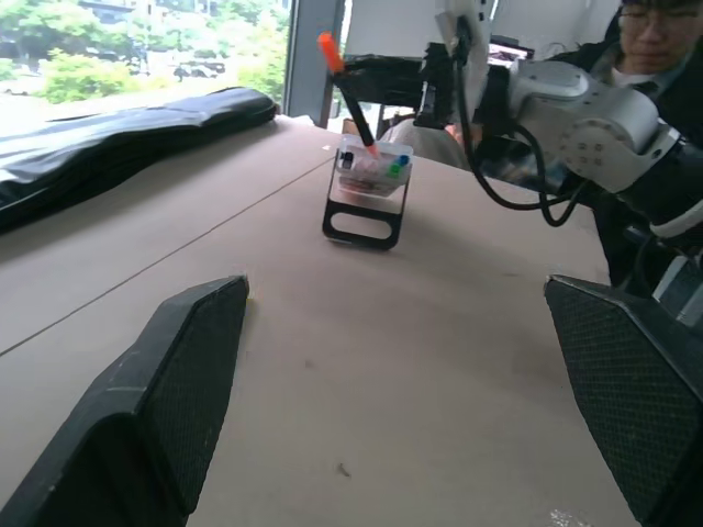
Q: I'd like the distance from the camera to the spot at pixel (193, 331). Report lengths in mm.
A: 71 millimeters.
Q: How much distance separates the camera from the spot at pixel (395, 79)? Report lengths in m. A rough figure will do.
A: 0.33 meters.
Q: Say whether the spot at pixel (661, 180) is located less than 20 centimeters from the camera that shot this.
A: No.
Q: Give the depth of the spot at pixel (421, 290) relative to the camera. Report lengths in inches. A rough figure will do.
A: 14 inches.
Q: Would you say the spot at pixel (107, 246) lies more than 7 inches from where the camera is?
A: Yes.
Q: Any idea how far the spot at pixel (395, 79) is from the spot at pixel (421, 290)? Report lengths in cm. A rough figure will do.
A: 17 centimeters.
